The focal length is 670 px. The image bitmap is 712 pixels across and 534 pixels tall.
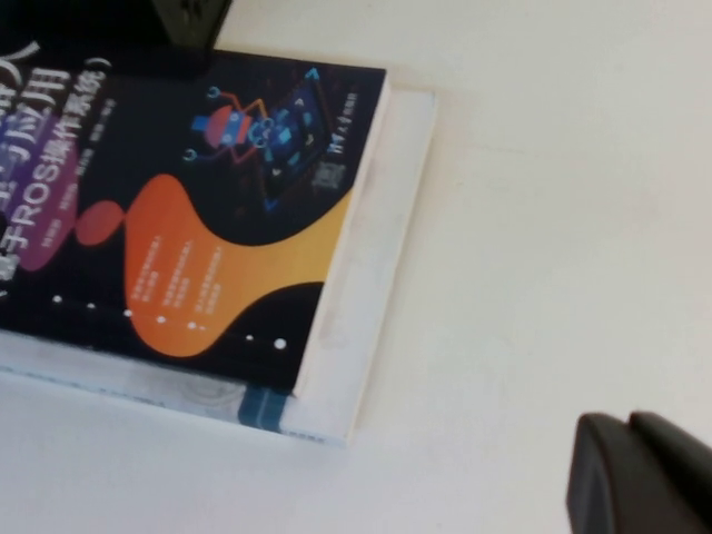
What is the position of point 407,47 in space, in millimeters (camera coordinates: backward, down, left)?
(-411, -142, -33)

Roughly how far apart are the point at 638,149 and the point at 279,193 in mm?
197

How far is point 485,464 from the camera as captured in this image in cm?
31.6

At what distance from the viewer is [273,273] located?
0.314m

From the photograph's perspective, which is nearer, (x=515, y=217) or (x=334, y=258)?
(x=334, y=258)

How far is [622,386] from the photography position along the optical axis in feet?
1.064

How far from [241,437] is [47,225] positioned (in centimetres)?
14.1

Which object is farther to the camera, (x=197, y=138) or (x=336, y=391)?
(x=197, y=138)

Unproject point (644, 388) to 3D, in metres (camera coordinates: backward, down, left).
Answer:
(-0.323, 0.051, -0.138)

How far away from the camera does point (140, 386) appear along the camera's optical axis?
31.8 centimetres

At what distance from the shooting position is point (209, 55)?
0.366 metres

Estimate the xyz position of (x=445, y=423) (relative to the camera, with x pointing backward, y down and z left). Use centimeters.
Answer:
(-32.5, 6.8, -4.4)

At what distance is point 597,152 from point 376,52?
0.144 meters

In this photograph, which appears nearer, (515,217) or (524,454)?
(524,454)

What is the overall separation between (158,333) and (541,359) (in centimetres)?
18.3

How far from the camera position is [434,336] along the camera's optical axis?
34.1 centimetres

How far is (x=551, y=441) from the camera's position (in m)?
0.318

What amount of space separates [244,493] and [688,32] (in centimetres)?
35.4

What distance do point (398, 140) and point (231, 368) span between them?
14.8cm

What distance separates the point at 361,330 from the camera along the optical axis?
31.9 centimetres

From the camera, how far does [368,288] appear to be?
1.073 feet
